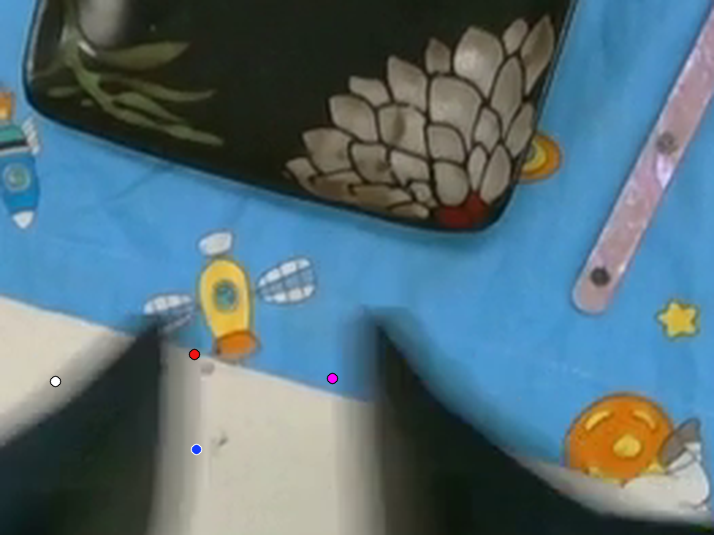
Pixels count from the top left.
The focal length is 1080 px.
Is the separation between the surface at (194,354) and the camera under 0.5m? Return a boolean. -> true
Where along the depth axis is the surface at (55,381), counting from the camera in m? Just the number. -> 0.421
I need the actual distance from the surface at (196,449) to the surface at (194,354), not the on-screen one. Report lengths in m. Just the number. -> 0.035
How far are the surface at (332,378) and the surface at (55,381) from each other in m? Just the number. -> 0.118
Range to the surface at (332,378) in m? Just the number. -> 0.379
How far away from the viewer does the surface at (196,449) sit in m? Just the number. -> 0.400
